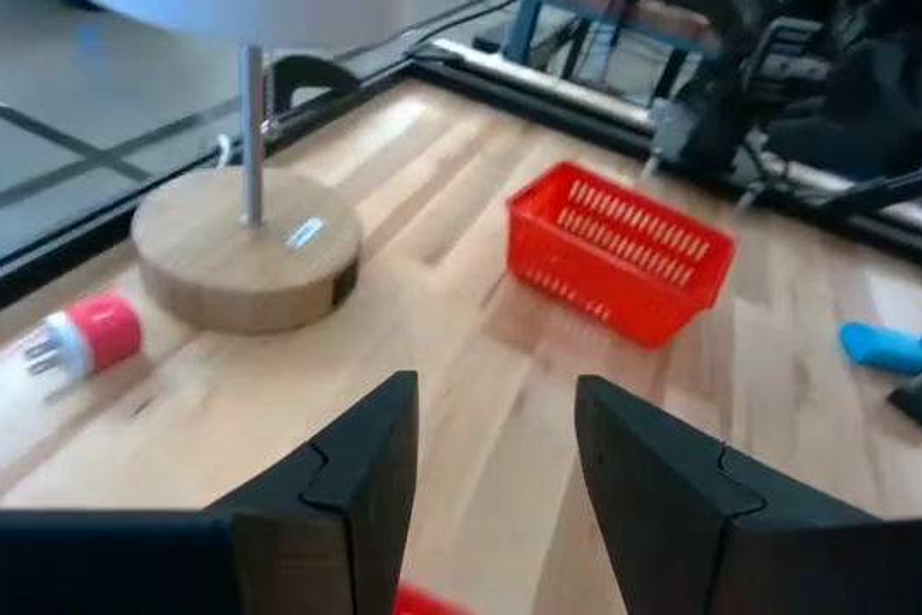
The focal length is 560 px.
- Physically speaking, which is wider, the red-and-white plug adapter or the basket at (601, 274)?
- The basket.
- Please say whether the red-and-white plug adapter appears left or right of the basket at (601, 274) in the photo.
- Left.
